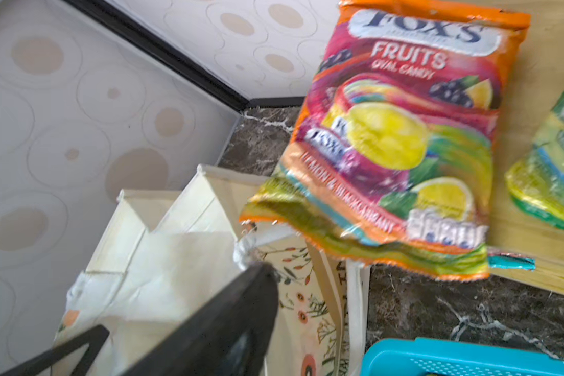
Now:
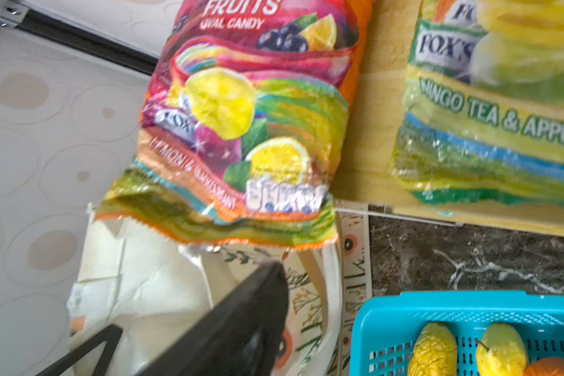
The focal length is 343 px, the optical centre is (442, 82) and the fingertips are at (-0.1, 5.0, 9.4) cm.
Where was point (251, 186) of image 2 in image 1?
[414, 215]
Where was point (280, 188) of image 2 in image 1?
[444, 221]
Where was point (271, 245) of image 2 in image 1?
[419, 271]
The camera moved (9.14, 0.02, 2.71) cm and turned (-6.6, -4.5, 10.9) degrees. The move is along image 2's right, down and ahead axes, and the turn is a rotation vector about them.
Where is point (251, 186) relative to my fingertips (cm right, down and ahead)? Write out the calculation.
Same point in image 1: (414, 215)
Lens distortion: small
With the camera's turn undone = (414, 215) rotated by (6.6, 4.5, -10.9) degrees = (462, 172)
Disparity in x = 462 - 251 = 211 px
Pixels from centre = 462 - 442 = 20 px
Depth = (focal length * move right - pixels from centre * move ahead) / disparity = (343 * 9.14 - 20 * 2.71) / 211 = (3135.02 - 54.2) / 211 = 3080.82 / 211 = 14.6 cm
Right of the camera: about -8.2 cm
Down from the camera: about 4.2 cm
From the fingertips = (right, down, depth) - fingertips = (-8.2, 4.2, 14.6) - (-0.1, 5.0, 9.4) = (-8.1, -0.8, 5.2) cm
Is that point where the fingertips would close? no
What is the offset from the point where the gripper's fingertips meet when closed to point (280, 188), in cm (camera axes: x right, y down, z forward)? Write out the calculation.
Same point in image 1: (444, 221)
Lens distortion: small
With the camera's turn undone = (444, 221) rotated by (6.6, 4.5, -10.9) degrees = (492, 173)
Disparity in x = 492 - 280 = 212 px
Pixels from centre = 492 - 442 = 50 px
Depth = (focal length * move right - pixels from centre * move ahead) / disparity = (343 * 9.14 - 50 * 2.71) / 212 = (3135.02 - 135.5) / 212 = 2999.52 / 212 = 14.1 cm
Right of the camera: about -6.7 cm
Down from the camera: about 4.1 cm
From the fingertips = (right, down, depth) - fingertips = (-6.7, 4.1, 14.1) - (-0.1, 5.0, 9.4) = (-6.6, -0.9, 4.7) cm
Is that point where the fingertips would close? no
